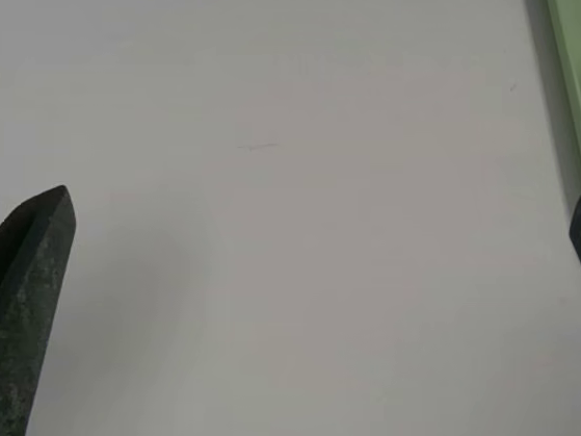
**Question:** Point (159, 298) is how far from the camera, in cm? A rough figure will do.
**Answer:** Roughly 29 centimetres from the viewpoint.

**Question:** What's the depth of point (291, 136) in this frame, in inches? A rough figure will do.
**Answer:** The depth is 12 inches.

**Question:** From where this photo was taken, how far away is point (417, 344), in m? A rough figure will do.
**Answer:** I'd say 0.29 metres.

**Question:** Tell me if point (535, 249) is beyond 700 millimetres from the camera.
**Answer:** No

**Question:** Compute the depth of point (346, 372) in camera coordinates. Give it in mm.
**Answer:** Estimated at 282 millimetres.

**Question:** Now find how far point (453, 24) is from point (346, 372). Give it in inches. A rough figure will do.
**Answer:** Roughly 7 inches.

